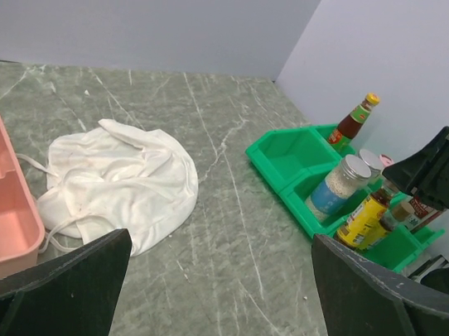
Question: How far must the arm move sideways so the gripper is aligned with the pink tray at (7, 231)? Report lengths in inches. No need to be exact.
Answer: It comes to 11 inches to the left.

